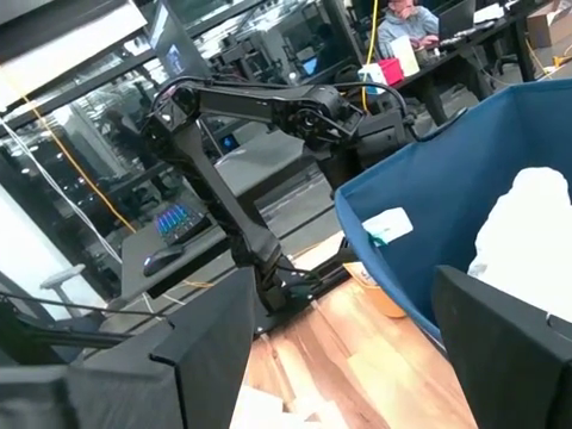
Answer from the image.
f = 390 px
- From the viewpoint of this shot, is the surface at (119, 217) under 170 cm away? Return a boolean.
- False
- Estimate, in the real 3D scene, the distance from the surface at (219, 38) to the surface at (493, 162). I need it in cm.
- Around 341.9 cm
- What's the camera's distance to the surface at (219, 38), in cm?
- Around 342.3 cm
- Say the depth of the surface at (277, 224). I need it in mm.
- Around 3255 mm
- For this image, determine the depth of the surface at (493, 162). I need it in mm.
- Around 449 mm
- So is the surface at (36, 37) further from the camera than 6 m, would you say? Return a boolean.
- False
